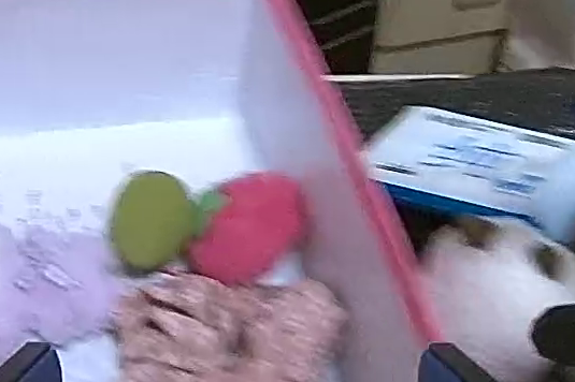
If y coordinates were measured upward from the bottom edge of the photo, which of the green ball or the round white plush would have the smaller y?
the round white plush
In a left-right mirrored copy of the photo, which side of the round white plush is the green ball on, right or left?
right
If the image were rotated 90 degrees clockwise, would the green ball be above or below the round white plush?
above
